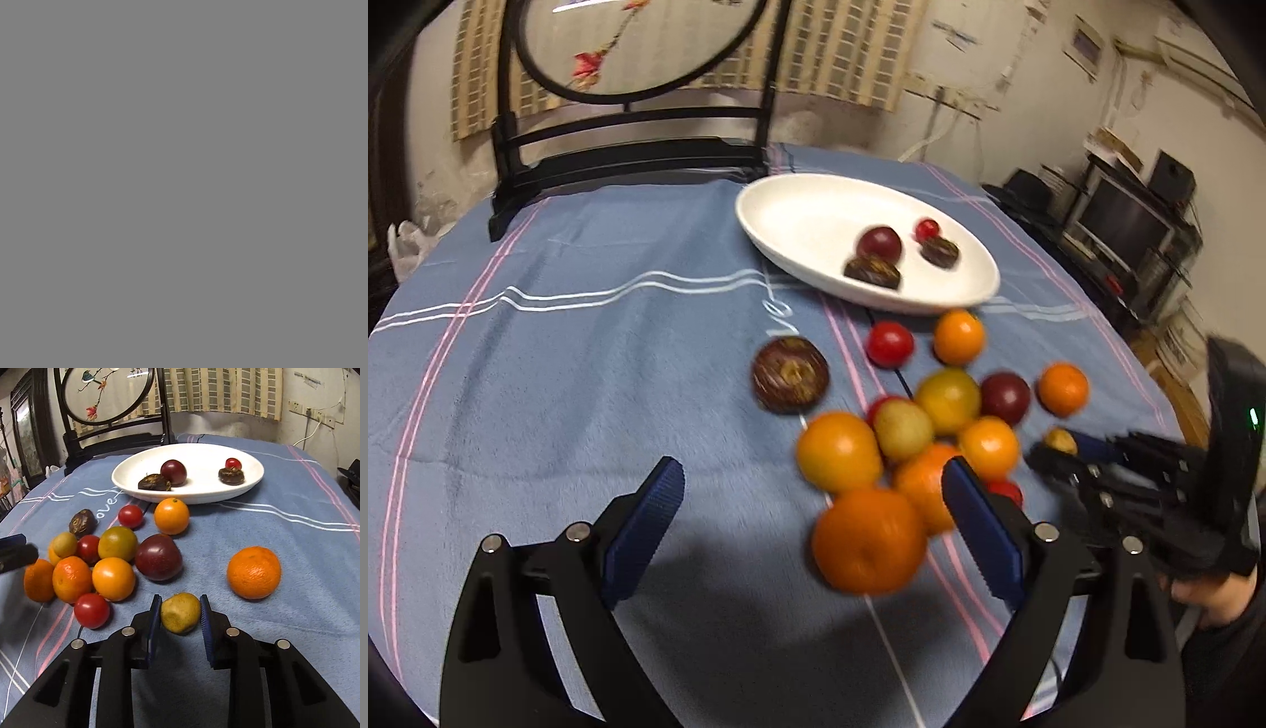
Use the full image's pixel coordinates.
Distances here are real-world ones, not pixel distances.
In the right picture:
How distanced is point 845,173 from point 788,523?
520 mm

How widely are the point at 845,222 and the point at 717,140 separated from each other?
19.2 centimetres

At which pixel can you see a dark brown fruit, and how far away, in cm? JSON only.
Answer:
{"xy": [791, 376], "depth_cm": 17.5}

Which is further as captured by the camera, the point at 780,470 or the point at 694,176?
the point at 694,176

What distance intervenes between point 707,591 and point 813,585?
0.144 ft

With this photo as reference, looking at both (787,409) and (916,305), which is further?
(916,305)

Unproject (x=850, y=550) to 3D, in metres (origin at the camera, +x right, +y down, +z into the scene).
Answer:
(0.013, 0.063, 0.108)

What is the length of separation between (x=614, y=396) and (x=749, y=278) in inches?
5.31

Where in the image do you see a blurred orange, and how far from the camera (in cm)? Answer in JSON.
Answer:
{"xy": [868, 538], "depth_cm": 10.7}

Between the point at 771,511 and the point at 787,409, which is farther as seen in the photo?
the point at 787,409

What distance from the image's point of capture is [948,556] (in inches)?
5.55

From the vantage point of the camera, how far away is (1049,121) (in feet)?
2.99

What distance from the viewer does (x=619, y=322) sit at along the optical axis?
0.20 metres

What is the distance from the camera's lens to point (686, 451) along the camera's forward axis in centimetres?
15.5

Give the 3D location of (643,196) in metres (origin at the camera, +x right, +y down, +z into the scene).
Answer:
(-0.196, -0.201, 0.330)

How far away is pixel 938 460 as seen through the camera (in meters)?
0.14

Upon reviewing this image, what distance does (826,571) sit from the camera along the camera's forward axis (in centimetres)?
11.2

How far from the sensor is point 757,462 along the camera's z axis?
6.25 inches

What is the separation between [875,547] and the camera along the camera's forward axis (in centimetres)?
10.5

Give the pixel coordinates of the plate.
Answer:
(761, 225)
